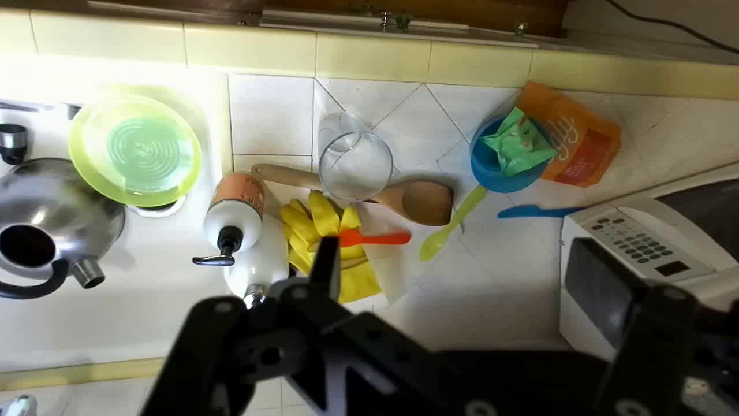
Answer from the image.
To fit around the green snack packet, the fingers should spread 7.2 centimetres.
